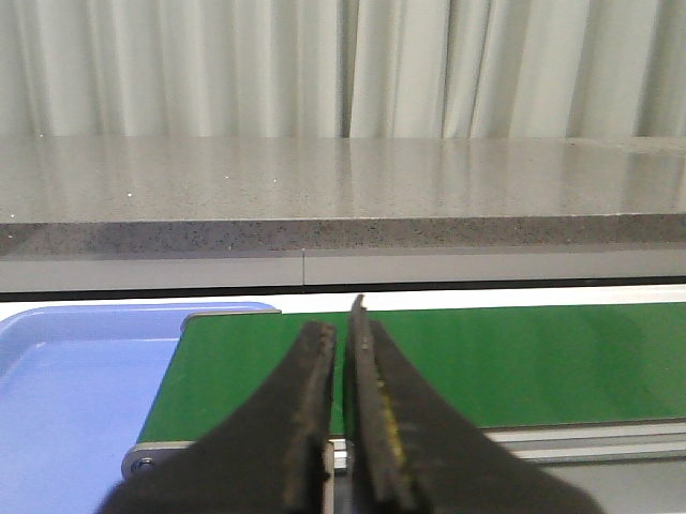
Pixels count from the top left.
Horizontally speaking, is the blue tray near <64, 397> right of the tool tip? Answer yes or no.
=> no
The blue tray near <64, 397>: how far in front of the fingers, along the direction the hand points in centimetres?
=> 26.7
Vertically, in the tool's frame, how far is it from the tool tip's line to the blue tray near <64, 397> in centimetres? Use signs: + is up.
=> -20.5
